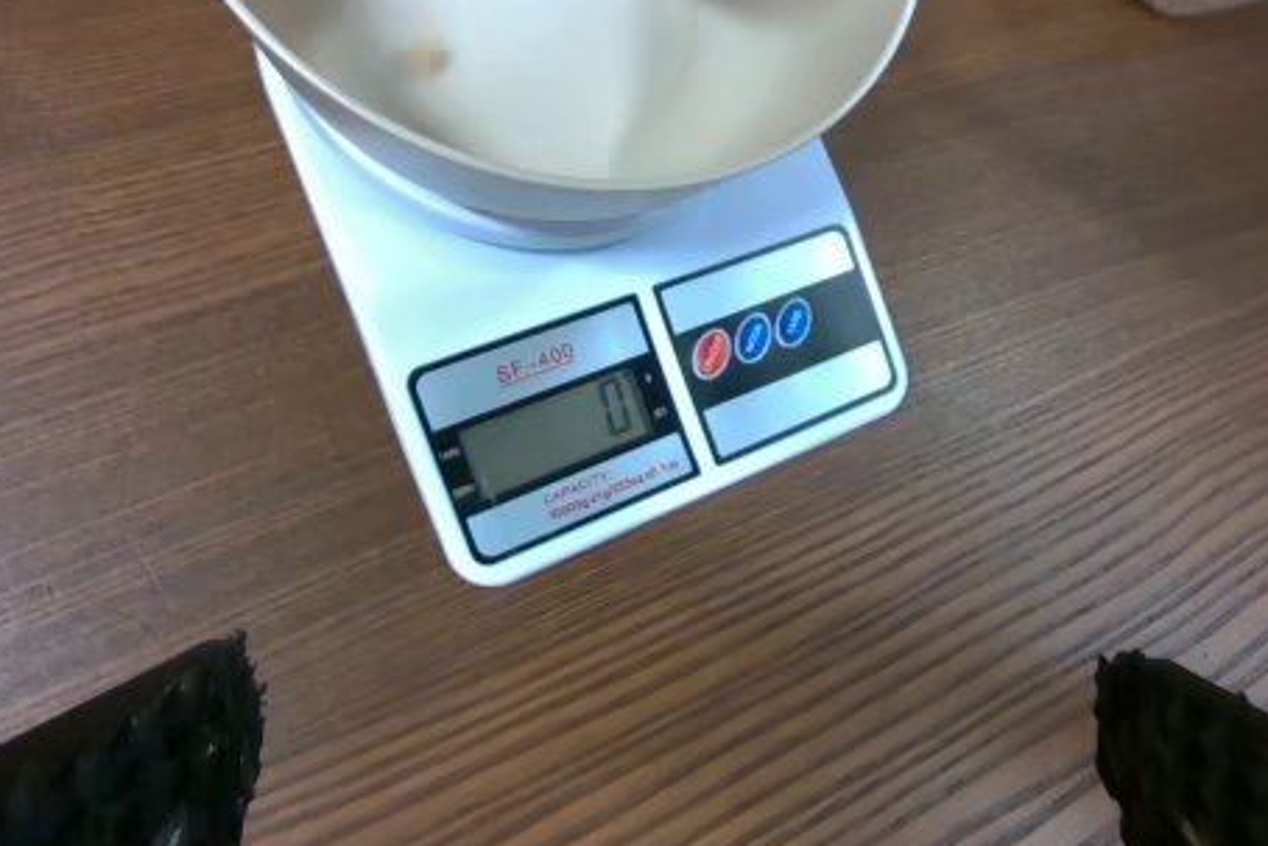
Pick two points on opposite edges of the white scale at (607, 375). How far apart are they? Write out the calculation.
True span ≈ 14.9 cm
Edge pixels: (360, 330), (825, 154)
Span in pixels = sqrt((825 - 360)^2 + (330 - 154)^2) = 497 px
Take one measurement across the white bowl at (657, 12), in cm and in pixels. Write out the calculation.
True span ≈ 13.0 cm
Edge pixels: (261, 46), (895, 46)
Span in pixels = 895 - 261 = 634 px
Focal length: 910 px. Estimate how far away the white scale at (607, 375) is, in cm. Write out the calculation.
Depth = focal length * true span / span in pixels = 910 * 14.9 / 497 = 27.3 cm
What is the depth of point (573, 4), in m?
0.25
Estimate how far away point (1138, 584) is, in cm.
32.2
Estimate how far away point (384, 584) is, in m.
0.24
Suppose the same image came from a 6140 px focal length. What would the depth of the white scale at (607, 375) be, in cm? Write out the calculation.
Depth = focal length * true span / span in pixels = 6140 * 14.9 / 497 = 184.1 cm
